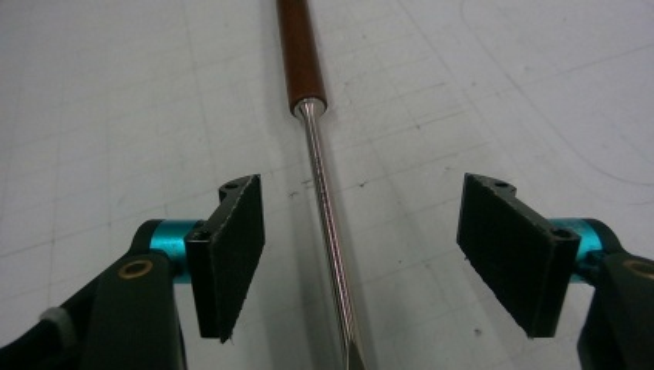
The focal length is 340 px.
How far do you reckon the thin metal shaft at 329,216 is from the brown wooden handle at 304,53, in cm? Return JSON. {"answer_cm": 8.0}
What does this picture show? A tool with a brown handle and a thin metal shaft lies on a pale, marked surface between the two black jaws of a gripper.
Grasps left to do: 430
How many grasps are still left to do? 430 grasps
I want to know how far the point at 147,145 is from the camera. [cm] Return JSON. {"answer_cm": 16.1}
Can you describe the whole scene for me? A slim tool with a brown handle and a shiny metal shaft rests on a whitish surface covered in faint lines and small dark marks. Two black gripper jaws with bright teal parts behind them reach in from the left and right, one on each side of the shaft.
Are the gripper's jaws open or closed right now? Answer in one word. Open
